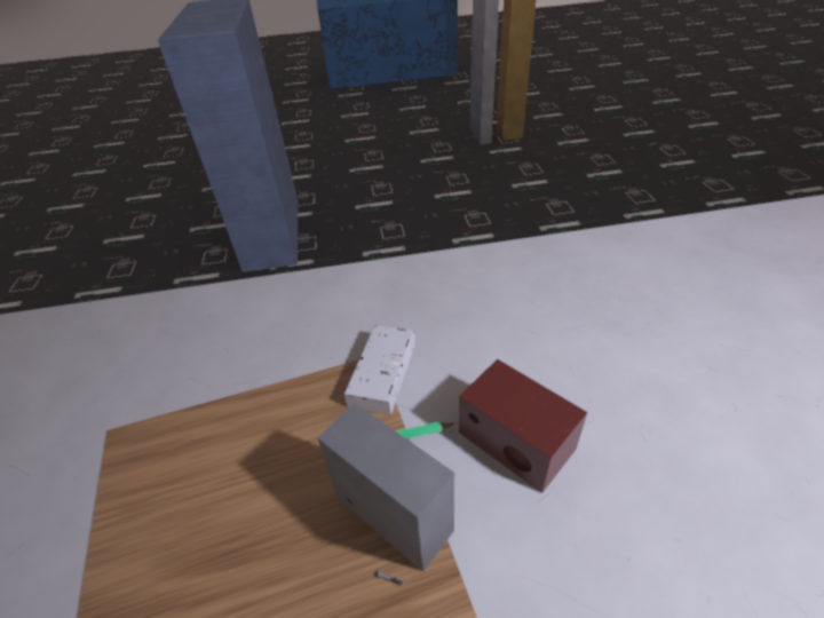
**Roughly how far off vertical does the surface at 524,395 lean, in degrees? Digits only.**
90

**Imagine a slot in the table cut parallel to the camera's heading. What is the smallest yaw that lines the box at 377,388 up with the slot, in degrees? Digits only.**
17

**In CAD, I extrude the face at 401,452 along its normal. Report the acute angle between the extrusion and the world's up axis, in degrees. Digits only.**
0

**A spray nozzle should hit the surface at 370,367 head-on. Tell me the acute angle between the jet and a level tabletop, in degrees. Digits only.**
90

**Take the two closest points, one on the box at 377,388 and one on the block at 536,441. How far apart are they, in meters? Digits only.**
0.06

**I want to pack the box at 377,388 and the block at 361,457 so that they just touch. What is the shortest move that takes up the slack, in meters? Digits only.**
0.05

